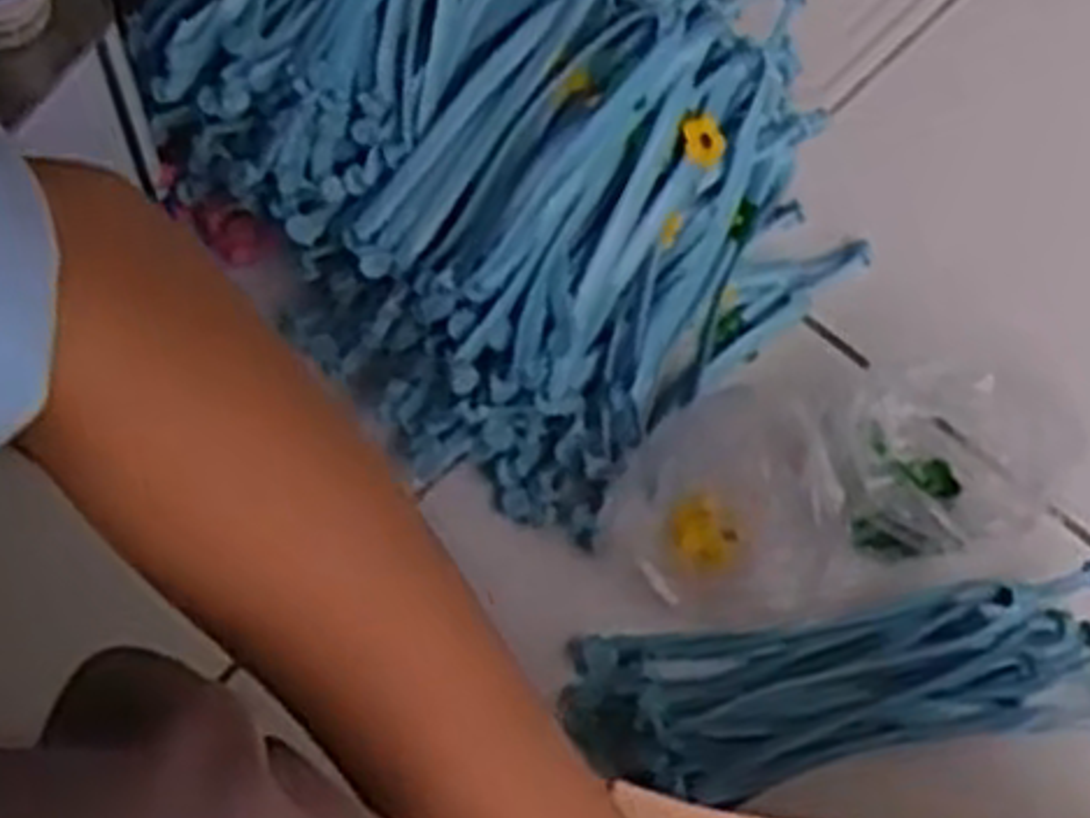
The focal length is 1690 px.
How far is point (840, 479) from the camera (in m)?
0.686
